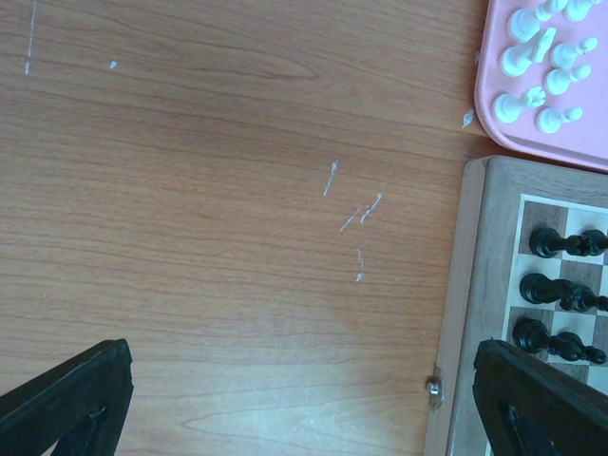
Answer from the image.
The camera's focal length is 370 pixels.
### Okay so which is closer to the fingers, the black pawn at pixel 545,242 or the pink tray at pixel 579,142?
the black pawn

### Is the fingertip distance to the board at pixel 511,197 shorter than 100 millimetres?
no

